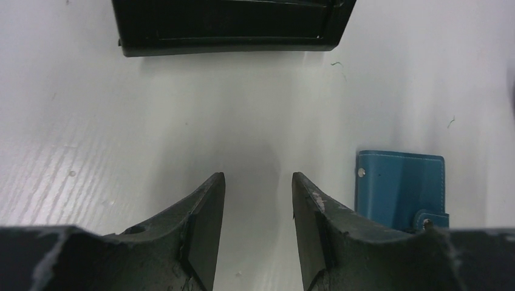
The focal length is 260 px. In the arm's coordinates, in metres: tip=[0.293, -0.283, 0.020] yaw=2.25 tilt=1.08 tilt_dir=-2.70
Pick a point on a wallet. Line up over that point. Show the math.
Wallet: pixel (399, 177)
Spot straight below the gripper: (250, 179)
Gap right in the picture ≈ 0.107 m
Gap up in the picture ≈ 0.001 m
Picture right, in the arm's axes = (cos(yaw), sin(yaw)) = (cos(2.25), sin(2.25)) = (-0.628, 0.778)
Picture up, in the arm's axes = (-sin(yaw), cos(yaw)) = (-0.778, -0.628)
Move = gap right · picture right + gap up · picture up = 0.107 · (-0.628, 0.778) + 0.001 · (-0.778, -0.628) = (-0.068, 0.083) m
New position = tip + move = (0.293, -0.283) + (-0.068, 0.083) = (0.225, -0.200) m
Distance to move = √((-0.068)² + 0.083²) = 0.107 m
Lined up before moving (within 0.02 m)? 0.107 ≥ 0.02, so no
